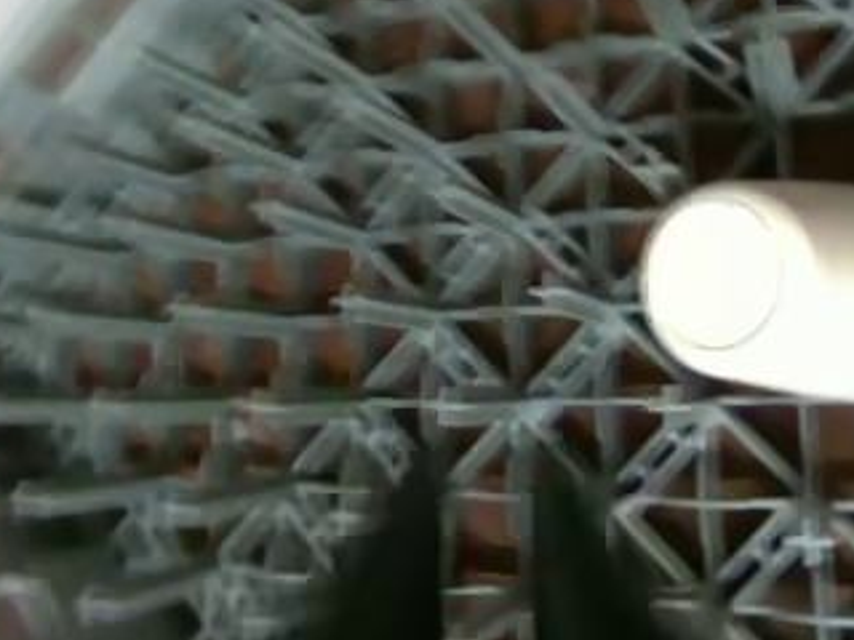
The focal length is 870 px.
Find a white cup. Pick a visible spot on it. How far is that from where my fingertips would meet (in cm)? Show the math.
Where the fingertips would meet: at (468, 519), depth: about 9.5 cm
White cup: at (793, 292), depth: about 23.3 cm
Forward = object depth - fingertip depth = 23.3 - 9.5 = 13.8 cm
Right of the fingertips: about 8.8 cm
Down from the fingertips: about -1.0 cm
Straight-line distance = sqrt(forward^2 + right^2 + down^2) = sqrt(13.8^2 + 8.8^2 + (-1.0)^2) = 16.4 cm
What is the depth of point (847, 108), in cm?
33.0
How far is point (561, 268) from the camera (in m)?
0.361
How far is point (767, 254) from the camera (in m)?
0.235
